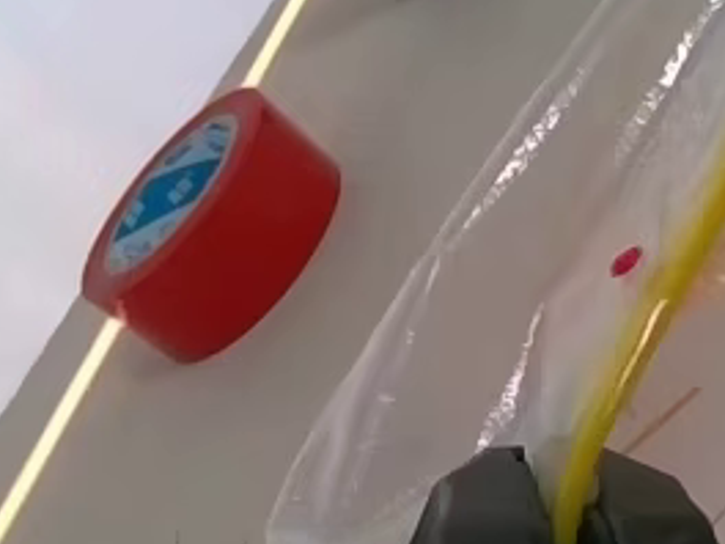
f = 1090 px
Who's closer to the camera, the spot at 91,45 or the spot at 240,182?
the spot at 240,182
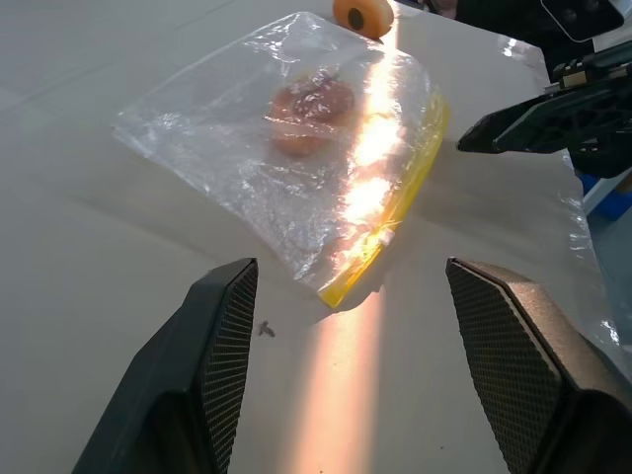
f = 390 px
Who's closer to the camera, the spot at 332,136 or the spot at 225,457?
the spot at 225,457
